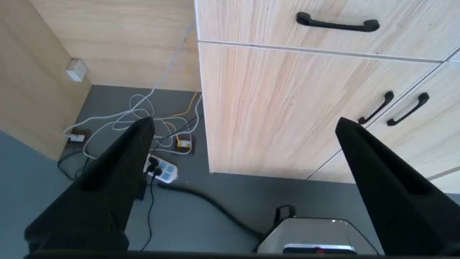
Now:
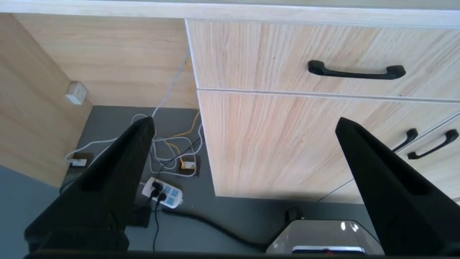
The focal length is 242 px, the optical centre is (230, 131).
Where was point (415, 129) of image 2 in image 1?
[391, 92]
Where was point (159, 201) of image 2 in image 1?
[155, 176]
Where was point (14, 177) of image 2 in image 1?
[12, 150]
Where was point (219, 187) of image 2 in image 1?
[214, 160]
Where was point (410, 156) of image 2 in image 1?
[389, 123]
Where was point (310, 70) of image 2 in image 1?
[298, 21]
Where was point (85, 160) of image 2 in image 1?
[83, 136]
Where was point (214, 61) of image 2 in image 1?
[215, 10]
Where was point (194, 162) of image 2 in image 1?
[189, 141]
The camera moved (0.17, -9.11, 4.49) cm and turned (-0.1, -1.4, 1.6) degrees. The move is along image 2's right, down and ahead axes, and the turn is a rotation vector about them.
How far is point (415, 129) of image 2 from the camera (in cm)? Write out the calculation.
Match in image 1: (391, 92)
Lens distortion: small
Without the rotation = (391, 92) rotated by (0.1, 1.4, -1.6) degrees = (399, 86)
Parallax in y = 86 - 129 = -43 px
Pixels from centre = 86 - 131 = -45 px
Depth = (focal length * move down - pixels from centre * move ahead) / parallax = (242 * (-9.11) - (-45) * 4.49) / (-43) = (-2204.62 - (-202.05)) / (-43) = -2002.57 / (-43) = 46.6 cm
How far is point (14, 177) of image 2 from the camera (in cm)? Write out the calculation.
Match in image 1: (12, 150)
Lens distortion: small
Without the rotation = (12, 150) rotated by (0.1, 1.4, -1.6) degrees = (23, 155)
Parallax in y = 155 - 177 = -22 px
Pixels from centre = 155 - 131 = 24 px
Depth = (focal length * move down - pixels from centre * move ahead) / parallax = (242 * (-9.11) - 24 * 4.49) / (-22) = (-2204.62 - 107.76) / (-22) = -2312.38 / (-22) = 105.1 cm
